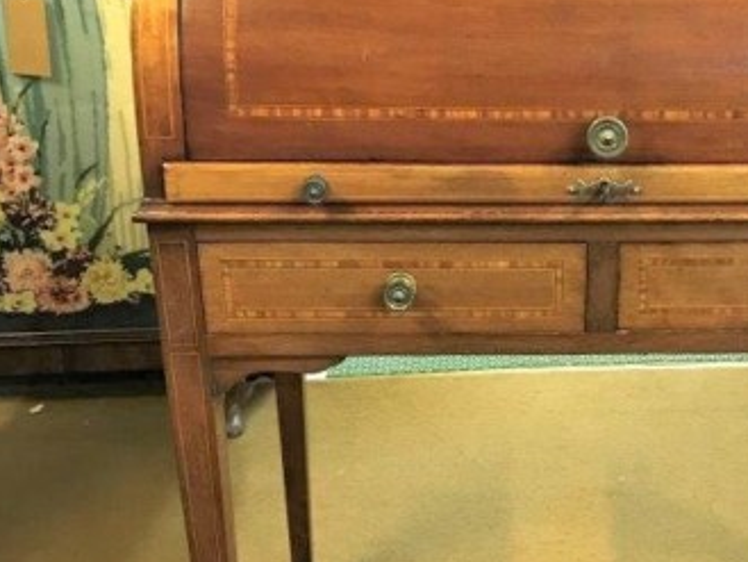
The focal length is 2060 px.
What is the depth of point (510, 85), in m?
1.703
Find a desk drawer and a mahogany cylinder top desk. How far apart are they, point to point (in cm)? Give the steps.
Desk drawer: pixel (396, 287), depth ≈ 175.9 cm
Mahogany cylinder top desk: pixel (589, 117), depth ≈ 171.3 cm
Offset in the image plane ≈ 21.8 cm
Depth offset = 175.9 - 171.3 = 4.6 cm
Distance = sqrt(offset in the image plane^2 + depth offset^2) = sqrt(21.8^2 + 4.6^2) = 22.3 cm
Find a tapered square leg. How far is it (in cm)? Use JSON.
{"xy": [208, 531], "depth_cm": 185.1}
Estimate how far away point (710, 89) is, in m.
1.713
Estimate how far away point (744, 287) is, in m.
1.789
